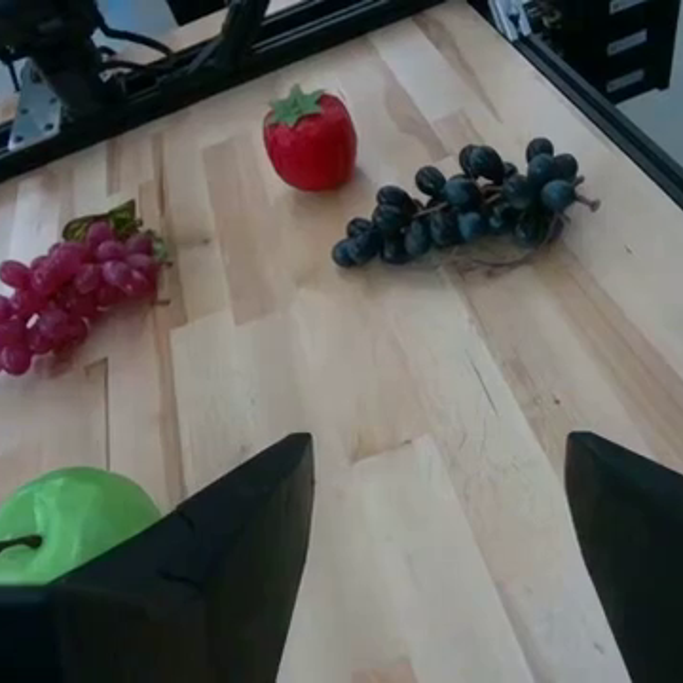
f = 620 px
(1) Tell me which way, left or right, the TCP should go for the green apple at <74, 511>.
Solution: Left for the green apple at <74, 511>.
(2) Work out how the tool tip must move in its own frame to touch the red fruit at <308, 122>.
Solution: Using the gripper's own axes, the move from the fingertips to the red fruit at <308, 122> is 0.063m left, 0.056m up and 0.334m forward.
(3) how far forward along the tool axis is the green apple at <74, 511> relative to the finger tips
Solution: The green apple at <74, 511>: 0.117m.
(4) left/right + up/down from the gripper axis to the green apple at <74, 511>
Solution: It's 0.139m left and 0.095m down in the gripper's frame.
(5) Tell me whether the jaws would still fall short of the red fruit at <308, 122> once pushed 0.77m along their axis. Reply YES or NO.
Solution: NO
